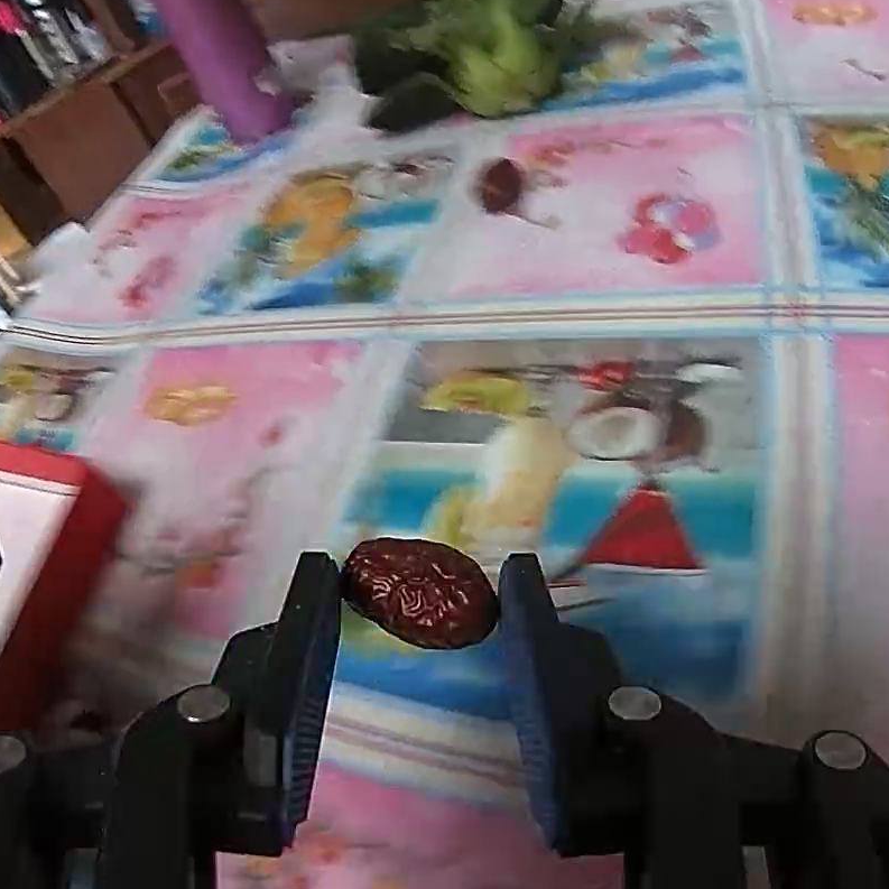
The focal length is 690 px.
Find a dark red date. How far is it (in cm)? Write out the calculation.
Position in the image: (423, 594)
Edges: (398, 637), (444, 545)
Size in pixels = sqrt((444 - 398)**2 + (637 - 545)**2) = 103 px
Actual size ~ 1.8 cm
Distance = focal length * actual size / size in pixels = 690 * 1.8 / 103 = 12.1 cm
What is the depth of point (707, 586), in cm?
15.6
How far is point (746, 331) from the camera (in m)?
0.201
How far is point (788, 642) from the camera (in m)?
0.138
